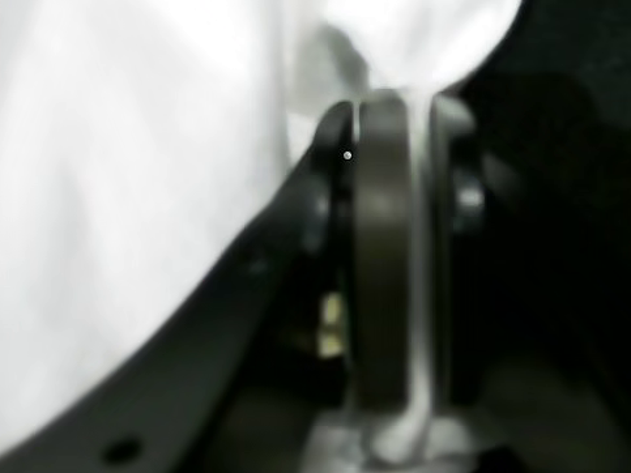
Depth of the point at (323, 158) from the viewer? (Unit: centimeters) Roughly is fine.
Estimated at 10 cm.
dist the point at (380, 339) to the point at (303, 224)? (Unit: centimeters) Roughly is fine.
~2 cm
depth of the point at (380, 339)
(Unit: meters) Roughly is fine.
Maybe 0.09 m.
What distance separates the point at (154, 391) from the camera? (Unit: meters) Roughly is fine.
Estimated at 0.07 m.
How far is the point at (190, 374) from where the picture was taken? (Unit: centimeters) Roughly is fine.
7 cm from the camera.
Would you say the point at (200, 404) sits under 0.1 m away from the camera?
yes
